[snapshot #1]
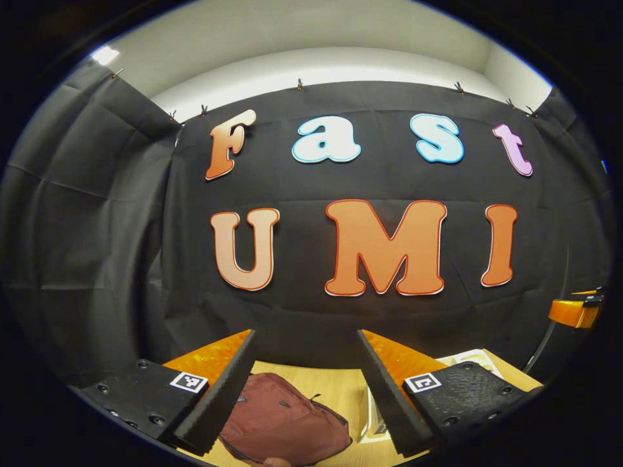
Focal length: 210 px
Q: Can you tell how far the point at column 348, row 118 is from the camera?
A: About 60.1 centimetres.
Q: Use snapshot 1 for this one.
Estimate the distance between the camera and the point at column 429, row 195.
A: About 52.5 centimetres.
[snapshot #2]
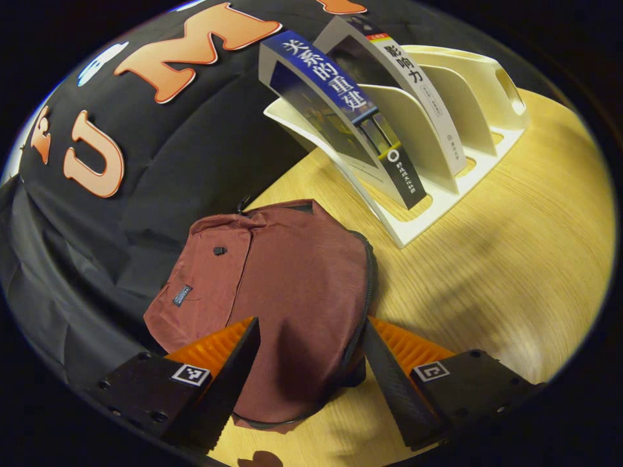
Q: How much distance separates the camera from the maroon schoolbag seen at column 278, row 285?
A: About 20.2 centimetres.
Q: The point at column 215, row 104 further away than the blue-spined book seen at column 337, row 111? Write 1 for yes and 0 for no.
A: 1
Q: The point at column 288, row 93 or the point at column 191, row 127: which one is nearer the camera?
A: The point at column 288, row 93.
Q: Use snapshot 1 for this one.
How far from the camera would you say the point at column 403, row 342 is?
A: About 58.2 centimetres.
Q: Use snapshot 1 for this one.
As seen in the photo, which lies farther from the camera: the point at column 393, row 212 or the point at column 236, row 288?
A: The point at column 236, row 288.
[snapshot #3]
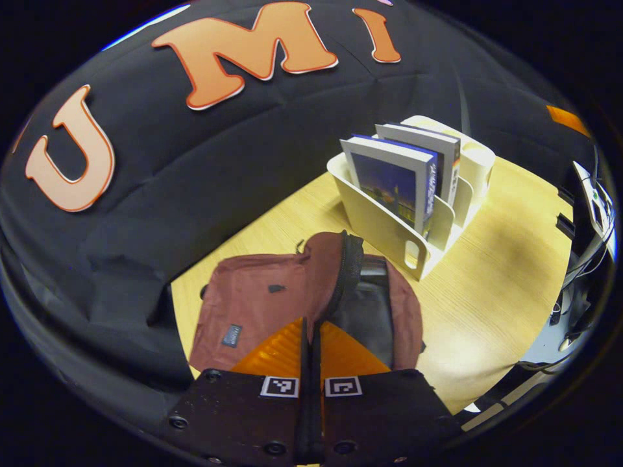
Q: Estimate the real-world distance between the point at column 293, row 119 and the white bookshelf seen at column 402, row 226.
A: About 37.1 centimetres.
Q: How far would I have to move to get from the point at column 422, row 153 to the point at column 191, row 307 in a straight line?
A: About 62.9 centimetres.
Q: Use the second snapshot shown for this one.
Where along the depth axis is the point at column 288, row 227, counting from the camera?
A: About 23.5 centimetres.
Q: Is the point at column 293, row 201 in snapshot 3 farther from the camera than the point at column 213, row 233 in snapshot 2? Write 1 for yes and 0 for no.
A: 1
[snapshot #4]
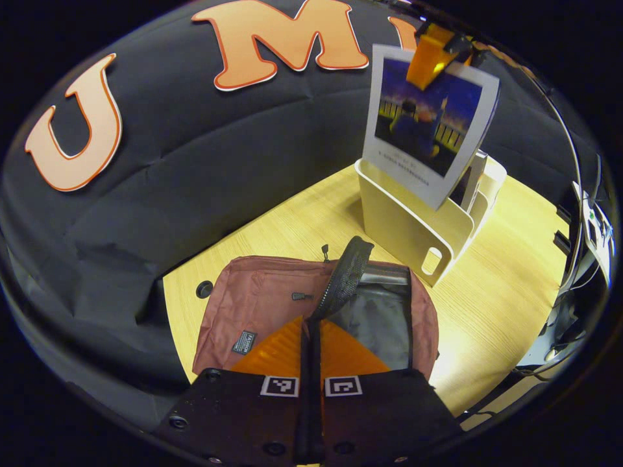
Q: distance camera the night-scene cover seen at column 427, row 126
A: About 18.2 centimetres.
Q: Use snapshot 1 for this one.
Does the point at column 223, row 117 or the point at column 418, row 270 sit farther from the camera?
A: The point at column 223, row 117.
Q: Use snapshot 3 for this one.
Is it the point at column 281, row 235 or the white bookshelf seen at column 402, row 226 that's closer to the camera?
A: The white bookshelf seen at column 402, row 226.
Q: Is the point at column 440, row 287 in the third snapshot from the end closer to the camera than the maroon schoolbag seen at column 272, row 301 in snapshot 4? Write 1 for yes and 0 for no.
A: 1
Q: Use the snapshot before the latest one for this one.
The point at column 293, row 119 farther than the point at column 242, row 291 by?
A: About 7.3 centimetres.
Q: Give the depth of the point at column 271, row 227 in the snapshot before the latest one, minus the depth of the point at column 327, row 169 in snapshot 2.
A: 16.1 centimetres.
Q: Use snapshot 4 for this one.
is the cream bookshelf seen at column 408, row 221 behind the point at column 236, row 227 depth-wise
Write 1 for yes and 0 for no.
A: 0
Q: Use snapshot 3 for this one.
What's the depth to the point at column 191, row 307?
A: About 46.2 centimetres.
